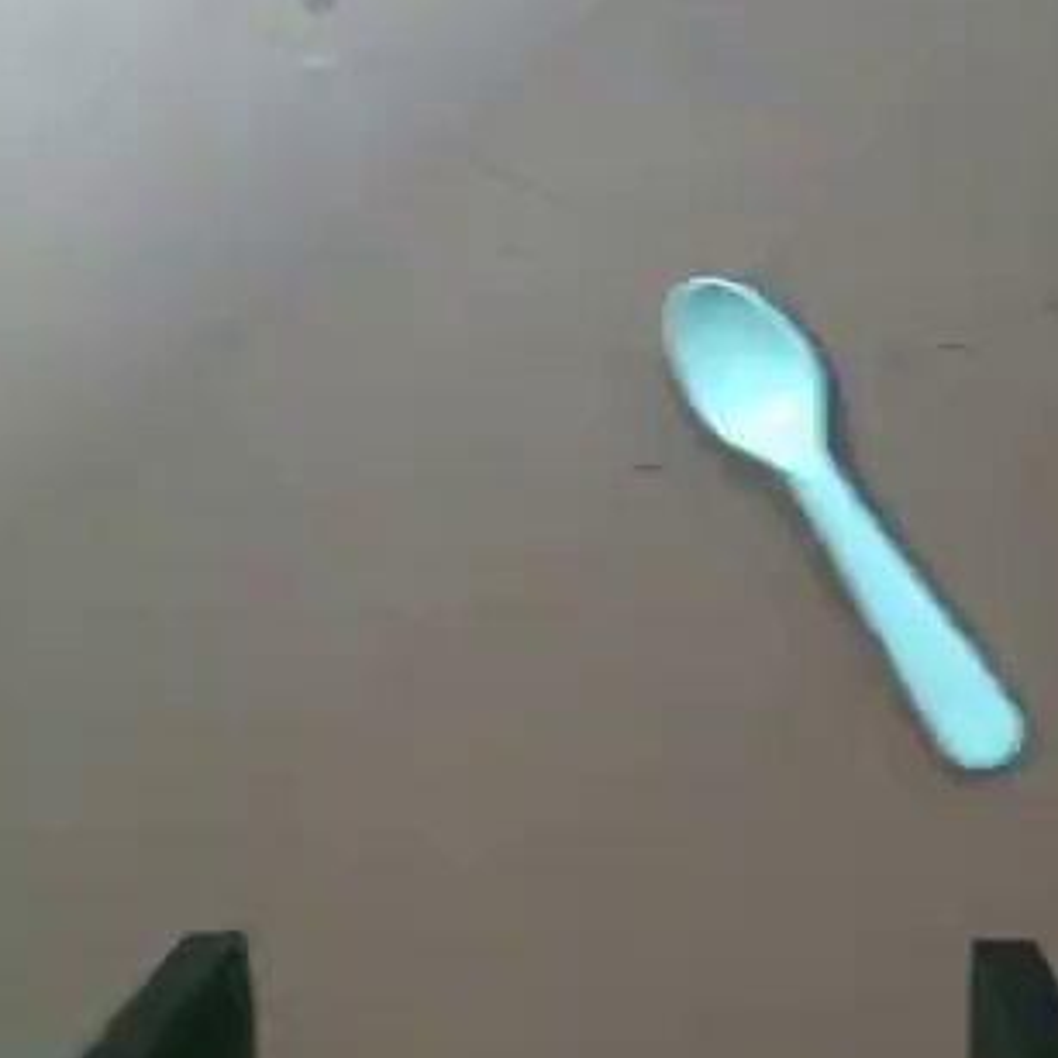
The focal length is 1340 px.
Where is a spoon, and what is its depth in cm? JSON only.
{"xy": [832, 522], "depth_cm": 35.9}
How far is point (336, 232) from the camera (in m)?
0.365
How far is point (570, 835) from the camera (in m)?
0.394
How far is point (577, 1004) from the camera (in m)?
0.406
